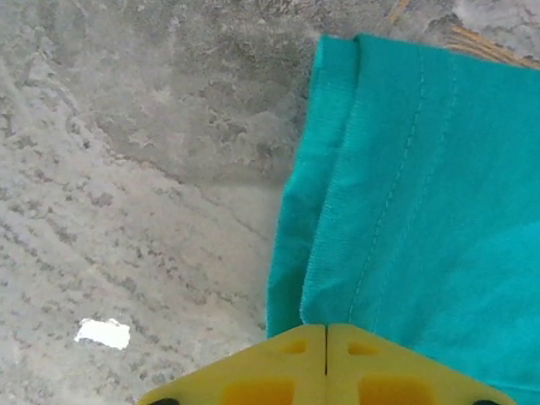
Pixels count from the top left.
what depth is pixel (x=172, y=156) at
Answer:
The estimated depth of pixel (x=172, y=156) from the camera is 98 millimeters.
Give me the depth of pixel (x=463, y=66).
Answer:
The camera sees pixel (x=463, y=66) at a depth of 93 millimeters.
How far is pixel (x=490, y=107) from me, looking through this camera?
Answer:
The distance between the camera and pixel (x=490, y=107) comes out to 94 millimeters.
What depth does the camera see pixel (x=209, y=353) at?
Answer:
The camera is separated from pixel (x=209, y=353) by 109 millimeters.
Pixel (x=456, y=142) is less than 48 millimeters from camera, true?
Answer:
no
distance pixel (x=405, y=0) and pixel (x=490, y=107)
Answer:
The actual distance between pixel (x=405, y=0) and pixel (x=490, y=107) is close to 28 millimeters.
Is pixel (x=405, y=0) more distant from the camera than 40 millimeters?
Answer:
yes
